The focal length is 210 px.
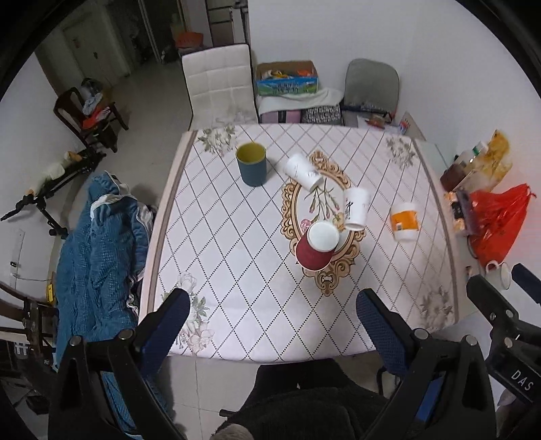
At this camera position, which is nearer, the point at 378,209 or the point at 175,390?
the point at 378,209

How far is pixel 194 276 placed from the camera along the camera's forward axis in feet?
1.498

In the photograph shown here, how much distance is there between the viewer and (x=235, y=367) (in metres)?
0.977

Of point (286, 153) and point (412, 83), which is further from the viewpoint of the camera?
point (412, 83)

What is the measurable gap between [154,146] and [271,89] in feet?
4.254

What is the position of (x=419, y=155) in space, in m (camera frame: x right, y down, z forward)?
(0.563, -0.285, 0.617)

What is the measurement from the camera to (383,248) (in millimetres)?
480

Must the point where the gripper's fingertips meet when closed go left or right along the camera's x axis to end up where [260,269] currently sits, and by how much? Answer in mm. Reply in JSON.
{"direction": "left", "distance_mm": 29}

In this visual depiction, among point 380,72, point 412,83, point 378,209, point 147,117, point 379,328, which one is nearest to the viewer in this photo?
point 379,328

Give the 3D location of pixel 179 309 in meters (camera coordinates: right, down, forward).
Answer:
(-0.049, 0.042, 0.095)

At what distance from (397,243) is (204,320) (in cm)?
51.7

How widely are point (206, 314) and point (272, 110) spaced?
108.6 centimetres

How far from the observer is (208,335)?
1.322 feet

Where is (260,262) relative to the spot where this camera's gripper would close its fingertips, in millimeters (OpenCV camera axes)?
(-29, 41, 340)

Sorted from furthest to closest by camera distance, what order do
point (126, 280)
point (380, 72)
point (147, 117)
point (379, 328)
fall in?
point (147, 117), point (380, 72), point (126, 280), point (379, 328)

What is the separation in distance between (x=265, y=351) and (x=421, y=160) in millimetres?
804

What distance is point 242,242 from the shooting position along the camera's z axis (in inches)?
19.22

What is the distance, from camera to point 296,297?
0.439 meters

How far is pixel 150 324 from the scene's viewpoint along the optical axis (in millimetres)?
73

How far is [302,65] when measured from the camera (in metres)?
0.989

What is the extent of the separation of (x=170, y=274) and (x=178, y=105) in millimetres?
2249

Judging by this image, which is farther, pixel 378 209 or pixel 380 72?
pixel 380 72

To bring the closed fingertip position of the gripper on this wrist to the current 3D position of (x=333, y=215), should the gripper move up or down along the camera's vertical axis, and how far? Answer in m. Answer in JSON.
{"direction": "up", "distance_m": 0.071}

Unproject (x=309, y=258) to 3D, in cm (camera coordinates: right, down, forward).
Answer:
(7.4, 5.7, 41.2)

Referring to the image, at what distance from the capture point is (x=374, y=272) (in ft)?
1.498

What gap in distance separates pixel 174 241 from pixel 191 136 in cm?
38.6

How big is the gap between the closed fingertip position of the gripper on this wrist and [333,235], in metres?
0.274
